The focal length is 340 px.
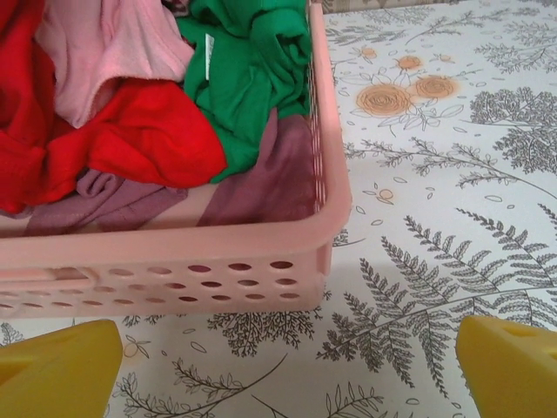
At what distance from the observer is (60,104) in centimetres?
17.9

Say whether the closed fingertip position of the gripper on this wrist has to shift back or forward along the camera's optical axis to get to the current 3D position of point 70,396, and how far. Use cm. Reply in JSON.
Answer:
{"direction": "back", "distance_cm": 1.9}

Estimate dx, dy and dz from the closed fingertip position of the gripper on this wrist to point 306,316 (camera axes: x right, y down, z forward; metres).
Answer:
(0.010, 0.017, 0.068)

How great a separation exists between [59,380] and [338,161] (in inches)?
3.54

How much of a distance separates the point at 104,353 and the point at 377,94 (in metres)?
0.244

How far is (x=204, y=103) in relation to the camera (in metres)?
0.218

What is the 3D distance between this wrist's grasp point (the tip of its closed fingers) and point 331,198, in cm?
4.0

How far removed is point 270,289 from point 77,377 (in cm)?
7.4

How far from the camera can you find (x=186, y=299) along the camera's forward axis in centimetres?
15.0

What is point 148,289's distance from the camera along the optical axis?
0.140 m

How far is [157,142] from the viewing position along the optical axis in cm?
20.3

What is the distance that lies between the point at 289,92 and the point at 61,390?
6.56 inches

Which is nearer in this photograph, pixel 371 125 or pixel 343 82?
pixel 371 125

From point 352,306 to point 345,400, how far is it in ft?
0.133

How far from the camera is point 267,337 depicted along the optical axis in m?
0.157

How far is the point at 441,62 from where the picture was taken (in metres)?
0.276

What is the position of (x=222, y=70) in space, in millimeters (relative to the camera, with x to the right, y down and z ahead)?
(-38, -89, 215)

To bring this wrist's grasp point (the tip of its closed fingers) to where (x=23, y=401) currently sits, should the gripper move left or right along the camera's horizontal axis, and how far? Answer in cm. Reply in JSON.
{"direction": "left", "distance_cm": 4.9}

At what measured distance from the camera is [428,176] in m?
0.205

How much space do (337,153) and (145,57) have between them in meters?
0.150

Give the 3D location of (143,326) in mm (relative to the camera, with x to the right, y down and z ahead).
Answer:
(-69, 58, 167)

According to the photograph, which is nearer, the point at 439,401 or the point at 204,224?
the point at 439,401

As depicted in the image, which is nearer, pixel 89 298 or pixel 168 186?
pixel 89 298

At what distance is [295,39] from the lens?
0.169m

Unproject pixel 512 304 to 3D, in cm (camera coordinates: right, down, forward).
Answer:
(10.6, 4.3, 15.3)

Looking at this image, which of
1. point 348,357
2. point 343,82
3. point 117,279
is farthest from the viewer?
point 343,82

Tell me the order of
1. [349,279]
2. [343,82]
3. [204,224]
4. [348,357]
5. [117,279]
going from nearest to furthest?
[117,279]
[348,357]
[349,279]
[204,224]
[343,82]
